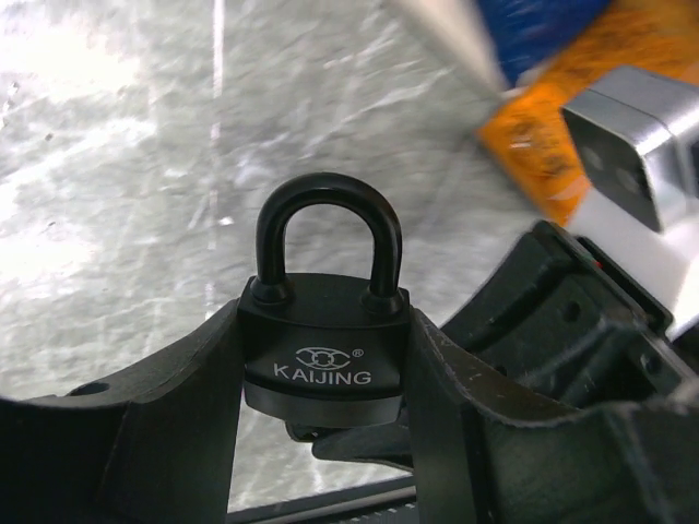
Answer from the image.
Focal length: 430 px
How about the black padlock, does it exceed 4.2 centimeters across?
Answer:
yes
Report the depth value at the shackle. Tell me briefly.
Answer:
The shackle lies at roughly 11.2 centimeters from the camera.
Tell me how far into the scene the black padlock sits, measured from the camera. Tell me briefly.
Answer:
Measured from the camera, the black padlock is 12.5 centimeters away.
